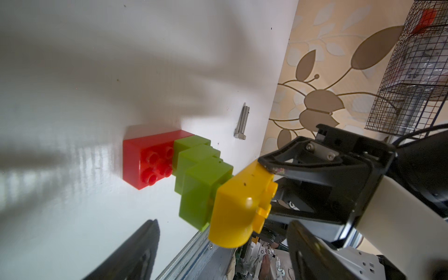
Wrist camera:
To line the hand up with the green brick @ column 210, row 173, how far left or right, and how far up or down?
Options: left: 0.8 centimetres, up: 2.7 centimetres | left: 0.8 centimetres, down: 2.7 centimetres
left: 0.8 centimetres, up: 2.7 centimetres
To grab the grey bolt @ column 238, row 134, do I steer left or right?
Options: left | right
right
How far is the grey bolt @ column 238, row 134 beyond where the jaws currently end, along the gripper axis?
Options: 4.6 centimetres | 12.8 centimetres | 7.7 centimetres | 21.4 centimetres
21.4 centimetres
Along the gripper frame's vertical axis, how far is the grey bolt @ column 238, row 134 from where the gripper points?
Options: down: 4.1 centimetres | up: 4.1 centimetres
down: 4.1 centimetres
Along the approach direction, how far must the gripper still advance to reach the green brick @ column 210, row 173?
1.6 centimetres
